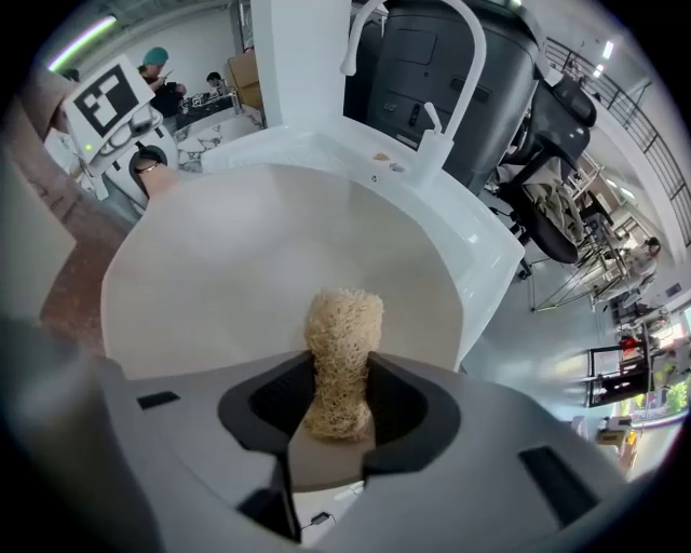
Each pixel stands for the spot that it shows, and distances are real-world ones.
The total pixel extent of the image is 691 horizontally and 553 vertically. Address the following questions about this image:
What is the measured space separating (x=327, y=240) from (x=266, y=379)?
20.3 cm

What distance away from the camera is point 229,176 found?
0.538 feet

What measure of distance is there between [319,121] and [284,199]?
467 mm

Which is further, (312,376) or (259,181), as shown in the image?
(259,181)

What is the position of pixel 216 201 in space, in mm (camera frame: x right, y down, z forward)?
(-158, -89, 164)

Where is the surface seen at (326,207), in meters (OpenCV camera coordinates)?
(-0.025, -0.098, 0.239)

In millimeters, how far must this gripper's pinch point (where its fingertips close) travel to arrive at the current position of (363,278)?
134

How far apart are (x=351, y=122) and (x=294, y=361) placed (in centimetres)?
64.4

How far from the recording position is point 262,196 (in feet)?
0.665

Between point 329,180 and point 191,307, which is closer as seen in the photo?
point 191,307

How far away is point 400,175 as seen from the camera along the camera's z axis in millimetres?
325

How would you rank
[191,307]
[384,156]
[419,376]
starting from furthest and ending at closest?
[384,156], [191,307], [419,376]

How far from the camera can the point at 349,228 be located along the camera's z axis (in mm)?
246

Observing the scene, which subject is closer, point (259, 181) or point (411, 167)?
point (259, 181)

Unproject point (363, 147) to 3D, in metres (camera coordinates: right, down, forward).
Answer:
(0.055, -0.334, 0.372)

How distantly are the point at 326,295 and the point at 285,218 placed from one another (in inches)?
6.55

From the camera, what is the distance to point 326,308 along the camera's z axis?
0.104 metres

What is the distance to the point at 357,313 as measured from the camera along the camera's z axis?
0.101 meters

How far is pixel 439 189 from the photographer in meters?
0.293

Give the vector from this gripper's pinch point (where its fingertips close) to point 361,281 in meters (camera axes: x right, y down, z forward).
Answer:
(0.032, -0.041, 0.118)

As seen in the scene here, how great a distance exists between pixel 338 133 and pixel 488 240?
48.5 cm

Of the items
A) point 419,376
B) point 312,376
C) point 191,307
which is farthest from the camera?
point 191,307

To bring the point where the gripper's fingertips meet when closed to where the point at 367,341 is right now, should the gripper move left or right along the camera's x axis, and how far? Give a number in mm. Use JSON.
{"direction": "right", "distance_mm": 23}

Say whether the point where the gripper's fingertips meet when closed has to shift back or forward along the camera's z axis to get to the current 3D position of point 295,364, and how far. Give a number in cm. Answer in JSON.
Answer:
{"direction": "back", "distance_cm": 2.5}

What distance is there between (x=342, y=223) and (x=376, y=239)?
5.8 cm

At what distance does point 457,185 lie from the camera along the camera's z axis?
0.951 feet

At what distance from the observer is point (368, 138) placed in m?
0.388
